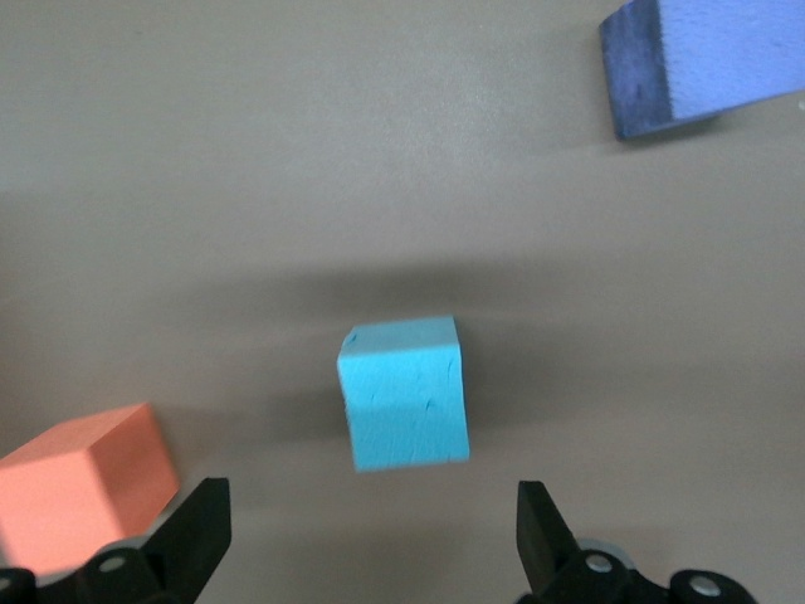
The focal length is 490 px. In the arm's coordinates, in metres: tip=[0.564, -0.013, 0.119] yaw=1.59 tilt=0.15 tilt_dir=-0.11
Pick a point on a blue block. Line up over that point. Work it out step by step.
Blue block: pixel (400, 365)
Spot straight below the gripper: (387, 403)
Error right in the picture ≈ 0.006 m
Error up in the picture ≈ 0.019 m
Picture right, in the arm's axes = (cos(yaw), sin(yaw)) = (cos(1.59), sin(1.59)) = (-0.019, 1.000)
Picture up, in the arm's axes = (-sin(yaw), cos(yaw)) = (-1.000, -0.019)
Move = error right × picture right + error up × picture up = 0.006 × (-0.019, 1.000) + 0.019 × (-1.000, -0.019) = (-0.019, 0.006) m
Target = tip + move = (0.564, -0.013) + (-0.019, 0.006) = (0.545, -0.007) m
Length of the move = √((-0.019)² + 0.006²) = 0.01992 m
Lined up to begin with (within 0.02 m)? 0.01992 < 0.02, so yes
